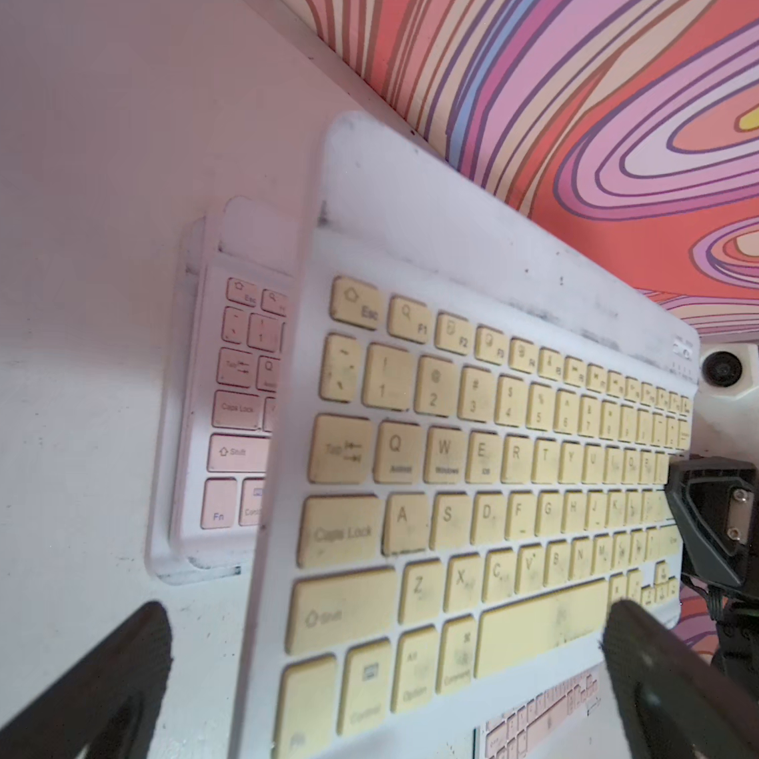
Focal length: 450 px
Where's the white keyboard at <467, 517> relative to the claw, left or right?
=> right
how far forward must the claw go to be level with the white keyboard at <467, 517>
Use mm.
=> 38
